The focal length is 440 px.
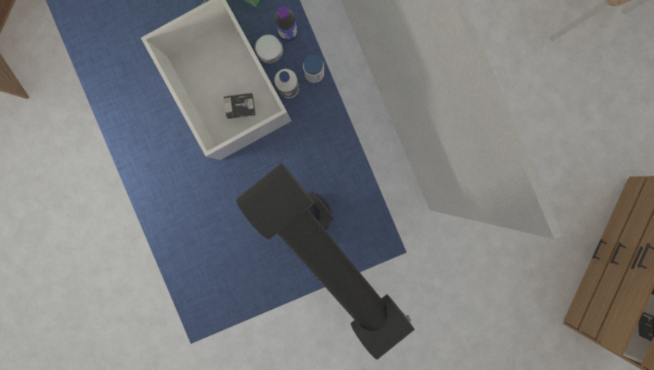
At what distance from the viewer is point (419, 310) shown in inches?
84.23

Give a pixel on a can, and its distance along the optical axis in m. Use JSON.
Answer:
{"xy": [268, 48], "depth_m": 1.361}

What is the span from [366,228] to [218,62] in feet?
2.331

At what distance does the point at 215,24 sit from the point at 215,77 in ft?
0.527

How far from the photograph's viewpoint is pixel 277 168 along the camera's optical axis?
2.837ft

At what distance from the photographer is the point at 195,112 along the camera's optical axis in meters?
1.351

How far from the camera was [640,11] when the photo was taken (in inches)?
84.44

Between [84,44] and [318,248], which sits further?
[84,44]

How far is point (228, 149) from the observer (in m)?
1.308

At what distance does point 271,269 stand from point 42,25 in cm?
177.5

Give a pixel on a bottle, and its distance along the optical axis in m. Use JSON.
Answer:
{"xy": [286, 24], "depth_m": 1.272}

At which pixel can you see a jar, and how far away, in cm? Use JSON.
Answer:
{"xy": [313, 68], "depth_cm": 128.5}

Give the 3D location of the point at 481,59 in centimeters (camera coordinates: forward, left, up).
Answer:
(97.0, -34.4, 27.9)

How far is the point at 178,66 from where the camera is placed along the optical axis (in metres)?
1.392

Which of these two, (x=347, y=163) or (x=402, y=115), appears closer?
(x=347, y=163)

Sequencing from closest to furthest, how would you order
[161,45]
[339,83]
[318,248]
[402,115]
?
1. [318,248]
2. [161,45]
3. [402,115]
4. [339,83]

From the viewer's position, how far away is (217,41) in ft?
4.569

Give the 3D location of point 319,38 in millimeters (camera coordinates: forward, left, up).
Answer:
(2143, 36, 719)

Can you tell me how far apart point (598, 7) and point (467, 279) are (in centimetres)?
130.6

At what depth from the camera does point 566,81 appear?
214.3 centimetres
